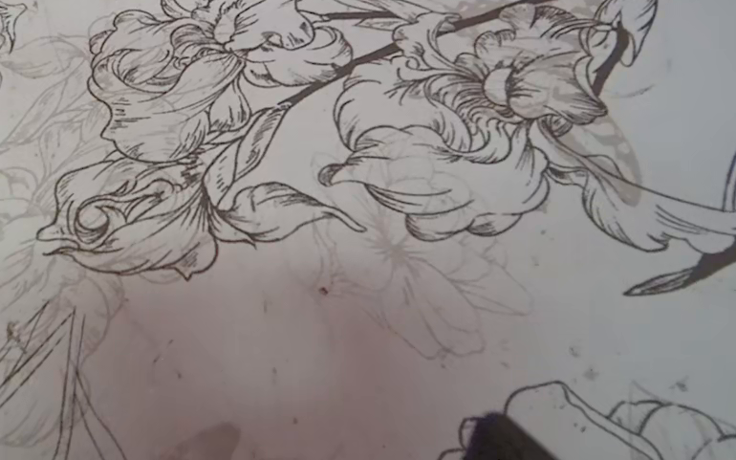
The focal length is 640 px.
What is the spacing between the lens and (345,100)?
22.1 cm

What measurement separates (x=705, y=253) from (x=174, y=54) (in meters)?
0.163

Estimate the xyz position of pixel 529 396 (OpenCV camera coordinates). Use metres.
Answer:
(0.035, 0.036, 0.191)

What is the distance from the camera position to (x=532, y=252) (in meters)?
0.210

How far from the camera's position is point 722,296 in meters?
0.217

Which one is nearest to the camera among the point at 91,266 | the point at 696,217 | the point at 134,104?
the point at 91,266

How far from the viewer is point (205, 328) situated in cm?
17.8

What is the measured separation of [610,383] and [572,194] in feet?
0.166

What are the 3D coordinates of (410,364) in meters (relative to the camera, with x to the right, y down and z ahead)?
(0.008, 0.031, 0.187)

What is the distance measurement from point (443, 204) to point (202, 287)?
2.99 inches

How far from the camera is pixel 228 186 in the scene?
0.198 m

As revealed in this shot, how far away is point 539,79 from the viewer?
24.1 cm

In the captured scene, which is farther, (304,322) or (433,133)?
(433,133)

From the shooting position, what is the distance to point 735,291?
21.8cm

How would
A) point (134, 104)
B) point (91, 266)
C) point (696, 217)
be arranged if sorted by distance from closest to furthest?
point (91, 266)
point (134, 104)
point (696, 217)

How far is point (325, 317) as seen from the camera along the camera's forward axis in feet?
0.614

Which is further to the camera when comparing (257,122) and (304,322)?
(257,122)

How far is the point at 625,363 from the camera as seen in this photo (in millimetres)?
201

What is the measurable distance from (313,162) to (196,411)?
0.078 metres

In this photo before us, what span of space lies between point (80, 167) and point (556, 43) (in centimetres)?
16.8

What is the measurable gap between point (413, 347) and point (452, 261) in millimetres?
27

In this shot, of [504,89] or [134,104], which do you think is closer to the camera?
[134,104]

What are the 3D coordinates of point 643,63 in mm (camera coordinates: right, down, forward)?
(87, -55, 252)
